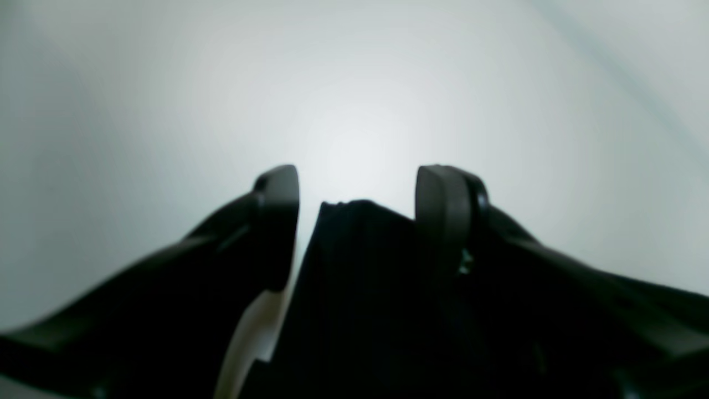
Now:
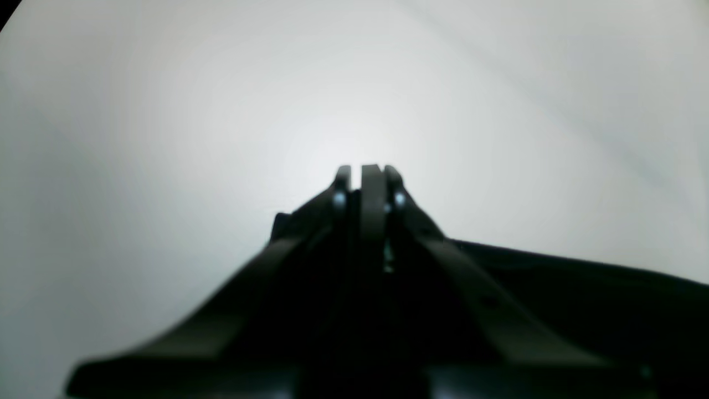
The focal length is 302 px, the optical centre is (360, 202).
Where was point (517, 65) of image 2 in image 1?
[602, 45]
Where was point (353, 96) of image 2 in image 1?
[411, 64]
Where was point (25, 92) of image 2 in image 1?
[29, 25]
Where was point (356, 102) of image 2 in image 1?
[414, 71]
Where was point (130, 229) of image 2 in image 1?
[144, 198]
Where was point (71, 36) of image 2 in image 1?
out of view
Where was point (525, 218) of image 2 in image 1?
[604, 227]
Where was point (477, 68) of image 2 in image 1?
[556, 45]
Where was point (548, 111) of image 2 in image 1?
[636, 103]
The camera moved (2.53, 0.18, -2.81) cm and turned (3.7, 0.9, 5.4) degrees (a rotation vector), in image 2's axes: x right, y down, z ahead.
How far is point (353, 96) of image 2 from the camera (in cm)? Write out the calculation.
Same point in image 1: (411, 64)
Lens distortion: small
With the camera's turn undone = (411, 64) rotated by (-3.7, -0.9, -5.4) degrees = (393, 83)
Disparity in x = 393 − 353 = 40 px
Pixels from centre = 393 − 360 = 33 px
Depth = (focal length × move right − pixels from centre × move ahead) / disparity = (302 × 2.53 − 33 × (-2.81)) / 40 = (764.06 − (-92.73)) / 40 = 856.79 / 40 = 21.4 cm
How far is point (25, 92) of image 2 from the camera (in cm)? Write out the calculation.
Same point in image 1: (29, 25)
Lens distortion: too large to triangulate
Estimated depth ≈ 19.8 cm
